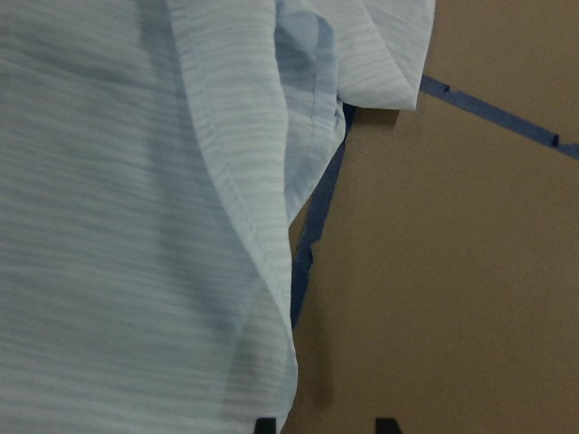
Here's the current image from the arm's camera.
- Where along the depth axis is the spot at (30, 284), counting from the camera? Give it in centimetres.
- 15.2 cm
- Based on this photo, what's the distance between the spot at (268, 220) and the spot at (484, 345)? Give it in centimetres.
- 12.3 cm
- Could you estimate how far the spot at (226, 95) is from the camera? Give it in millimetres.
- 176 mm
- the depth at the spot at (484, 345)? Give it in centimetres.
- 20.2 cm
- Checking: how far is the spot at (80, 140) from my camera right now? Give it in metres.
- 0.164 m
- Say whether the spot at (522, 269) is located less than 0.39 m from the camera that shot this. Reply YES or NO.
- YES
